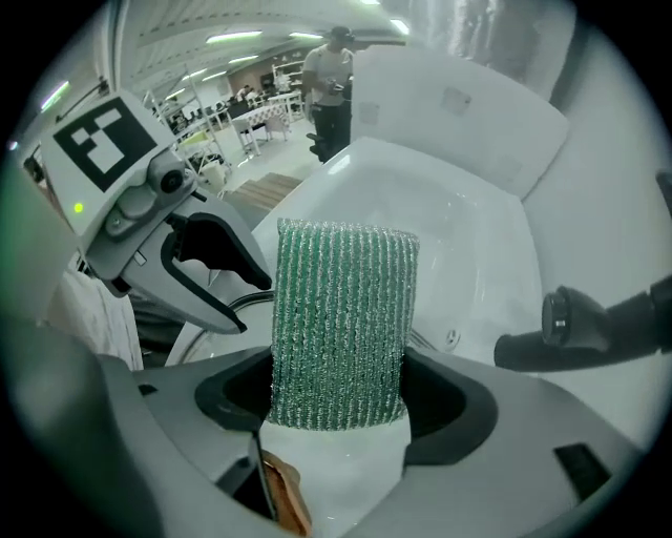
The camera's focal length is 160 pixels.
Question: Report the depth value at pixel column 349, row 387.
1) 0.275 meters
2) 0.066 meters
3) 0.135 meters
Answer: 2

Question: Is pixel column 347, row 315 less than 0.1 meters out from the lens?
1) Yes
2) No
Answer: 1

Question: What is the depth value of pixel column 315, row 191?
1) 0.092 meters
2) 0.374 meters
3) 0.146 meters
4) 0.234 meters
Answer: 4

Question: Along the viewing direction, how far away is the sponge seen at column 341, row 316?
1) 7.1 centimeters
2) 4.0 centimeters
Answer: 1

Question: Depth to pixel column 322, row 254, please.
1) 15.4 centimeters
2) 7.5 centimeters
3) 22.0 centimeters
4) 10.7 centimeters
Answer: 2

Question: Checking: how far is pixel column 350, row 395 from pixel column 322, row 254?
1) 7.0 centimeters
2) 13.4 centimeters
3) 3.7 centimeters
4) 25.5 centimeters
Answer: 1

